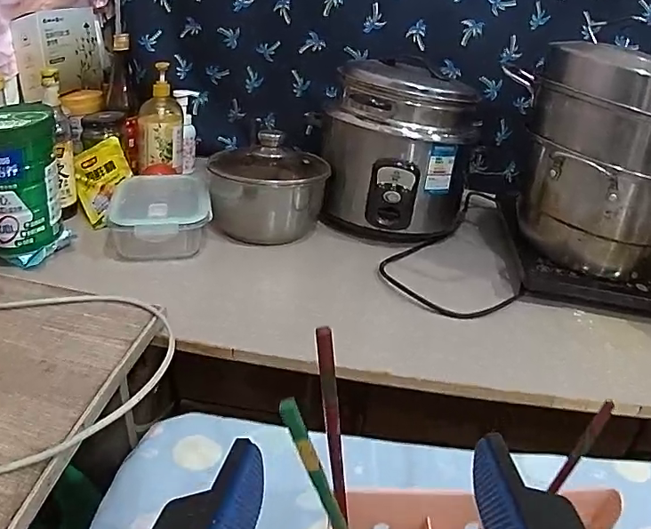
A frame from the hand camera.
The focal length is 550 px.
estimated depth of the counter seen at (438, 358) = 60.2 centimetres
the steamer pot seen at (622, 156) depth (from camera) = 64.0 centimetres
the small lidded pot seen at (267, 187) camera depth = 77.2 centimetres
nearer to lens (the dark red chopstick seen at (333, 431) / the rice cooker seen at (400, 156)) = the dark red chopstick
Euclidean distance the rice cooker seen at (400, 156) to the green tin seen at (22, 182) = 53.0 centimetres
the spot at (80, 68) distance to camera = 94.8 centimetres
